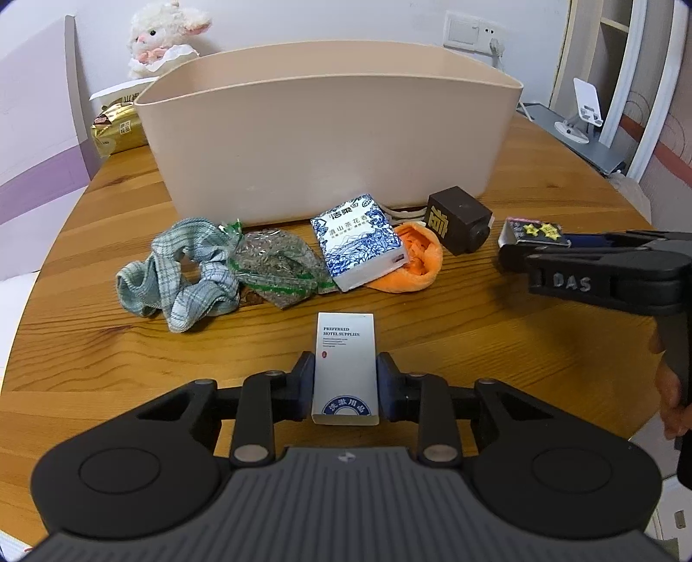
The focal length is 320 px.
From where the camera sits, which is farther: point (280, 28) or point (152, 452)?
point (280, 28)

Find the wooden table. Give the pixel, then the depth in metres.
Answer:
(498, 337), 0.188 metres

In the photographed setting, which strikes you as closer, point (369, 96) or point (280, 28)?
point (369, 96)

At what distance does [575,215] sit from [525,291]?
160mm

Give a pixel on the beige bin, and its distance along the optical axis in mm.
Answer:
(328, 130), 188 mm

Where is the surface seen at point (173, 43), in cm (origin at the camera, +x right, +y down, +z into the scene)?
(-29.3, -40.1, 37.2)

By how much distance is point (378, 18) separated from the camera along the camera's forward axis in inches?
19.86

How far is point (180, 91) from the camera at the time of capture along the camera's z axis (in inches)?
9.84

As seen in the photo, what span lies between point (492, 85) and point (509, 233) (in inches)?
4.27

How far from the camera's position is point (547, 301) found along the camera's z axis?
206 millimetres

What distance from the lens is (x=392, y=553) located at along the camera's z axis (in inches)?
1.38

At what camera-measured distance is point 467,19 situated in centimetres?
51.9

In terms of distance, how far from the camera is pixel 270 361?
176mm

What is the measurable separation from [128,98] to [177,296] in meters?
0.41

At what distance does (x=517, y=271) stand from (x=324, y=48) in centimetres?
31.4

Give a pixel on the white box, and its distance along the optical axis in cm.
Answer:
(346,368), 14.6 cm

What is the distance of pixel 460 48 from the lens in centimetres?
57.7

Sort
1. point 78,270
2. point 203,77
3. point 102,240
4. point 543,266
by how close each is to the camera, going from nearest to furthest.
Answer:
point 543,266 → point 78,270 → point 102,240 → point 203,77

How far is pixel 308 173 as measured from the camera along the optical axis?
21.2cm

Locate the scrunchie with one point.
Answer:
(181, 272)

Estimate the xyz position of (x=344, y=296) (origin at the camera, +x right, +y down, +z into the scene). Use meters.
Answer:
(-0.002, 0.010, 0.208)
